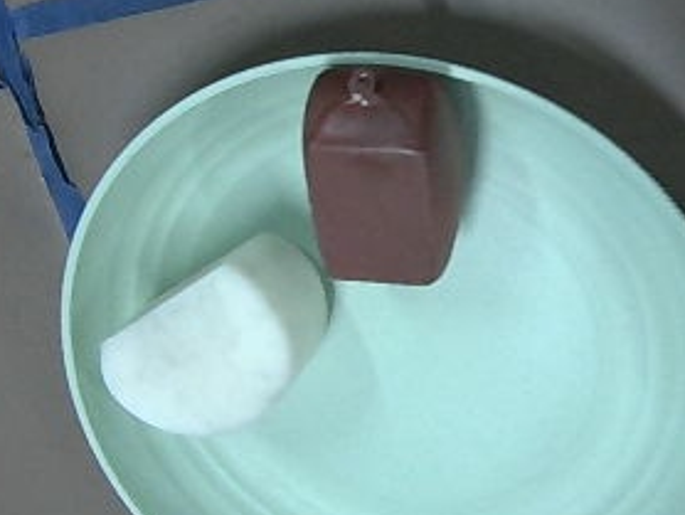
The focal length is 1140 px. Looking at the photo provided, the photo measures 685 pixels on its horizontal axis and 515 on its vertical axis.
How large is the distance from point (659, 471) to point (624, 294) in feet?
0.185

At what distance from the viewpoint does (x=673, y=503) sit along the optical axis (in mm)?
330

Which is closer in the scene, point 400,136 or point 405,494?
point 400,136

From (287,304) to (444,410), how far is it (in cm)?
6.7

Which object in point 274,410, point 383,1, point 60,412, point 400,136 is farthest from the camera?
point 60,412

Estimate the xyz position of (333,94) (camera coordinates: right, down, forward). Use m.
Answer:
(-0.002, -0.040, 0.281)

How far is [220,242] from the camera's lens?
0.352 metres

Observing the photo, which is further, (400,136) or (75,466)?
(75,466)

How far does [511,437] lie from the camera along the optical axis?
355 millimetres

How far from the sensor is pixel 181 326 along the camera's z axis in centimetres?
32.5

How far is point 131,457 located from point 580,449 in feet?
0.452

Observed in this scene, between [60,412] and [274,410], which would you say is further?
[60,412]

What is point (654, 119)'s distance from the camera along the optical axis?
30.6 cm

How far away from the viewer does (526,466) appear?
14.07 inches

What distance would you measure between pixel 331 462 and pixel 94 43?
148 mm

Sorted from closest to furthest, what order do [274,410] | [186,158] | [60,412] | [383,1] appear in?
[383,1] → [186,158] → [274,410] → [60,412]

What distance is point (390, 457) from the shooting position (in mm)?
369

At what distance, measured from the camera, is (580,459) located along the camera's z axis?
13.76 inches

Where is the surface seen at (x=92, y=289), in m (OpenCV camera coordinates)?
(-0.072, 0.009, 0.351)

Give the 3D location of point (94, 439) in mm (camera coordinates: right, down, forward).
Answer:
(-73, 54, 364)

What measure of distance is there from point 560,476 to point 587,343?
0.155ft

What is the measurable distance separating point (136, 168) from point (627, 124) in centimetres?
13.6

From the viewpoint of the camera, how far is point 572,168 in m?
0.307
